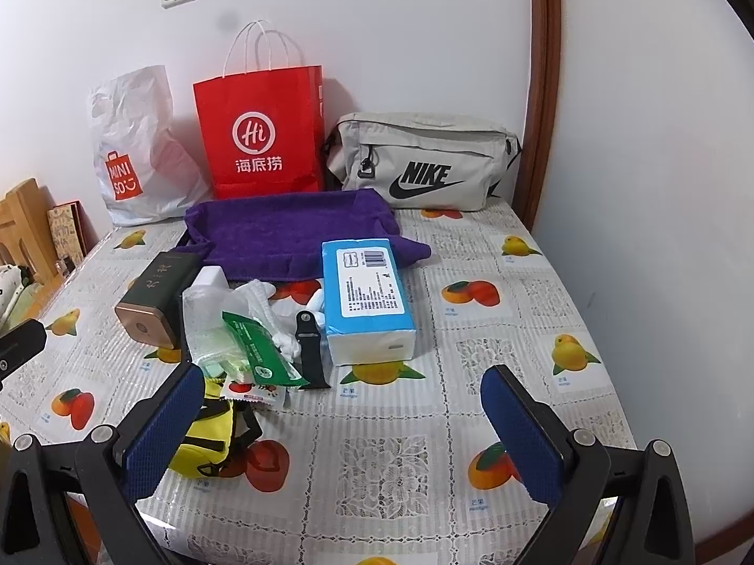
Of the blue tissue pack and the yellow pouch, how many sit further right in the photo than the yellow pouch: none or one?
one
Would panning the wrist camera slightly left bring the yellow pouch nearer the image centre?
yes
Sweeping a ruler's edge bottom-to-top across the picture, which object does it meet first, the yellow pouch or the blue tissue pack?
the yellow pouch
